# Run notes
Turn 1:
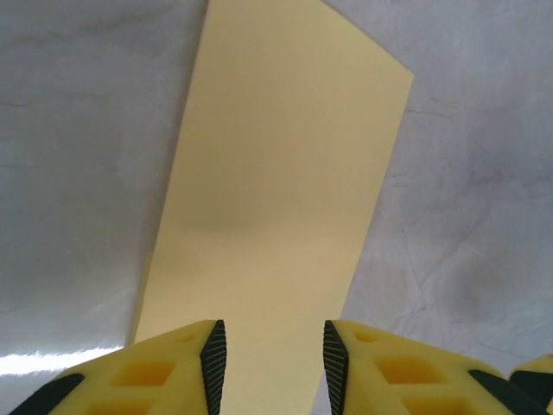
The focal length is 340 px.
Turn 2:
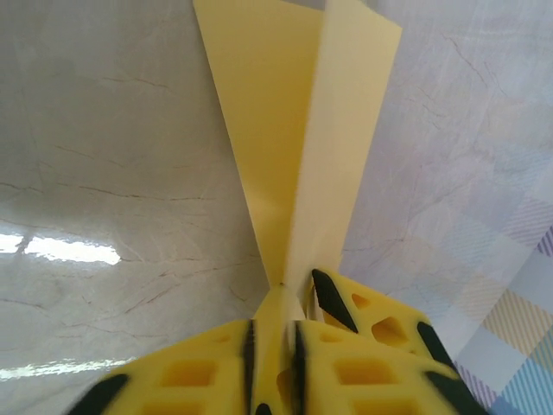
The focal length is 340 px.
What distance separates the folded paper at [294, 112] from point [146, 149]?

5.0 cm or so.

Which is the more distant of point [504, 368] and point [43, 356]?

The farther one is point [504, 368].

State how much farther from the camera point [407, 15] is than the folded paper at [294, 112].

By about 2.3 cm.

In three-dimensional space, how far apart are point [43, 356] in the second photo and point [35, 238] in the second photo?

Approximately 4.7 cm.

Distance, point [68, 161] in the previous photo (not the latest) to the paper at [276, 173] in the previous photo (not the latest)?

Around 7.0 cm, point to point.

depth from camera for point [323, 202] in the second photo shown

Depth: 14.4 cm.

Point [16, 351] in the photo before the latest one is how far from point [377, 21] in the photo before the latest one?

approx 17.6 cm

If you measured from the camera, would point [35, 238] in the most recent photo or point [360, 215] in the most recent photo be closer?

Point [35, 238] in the most recent photo is nearer.

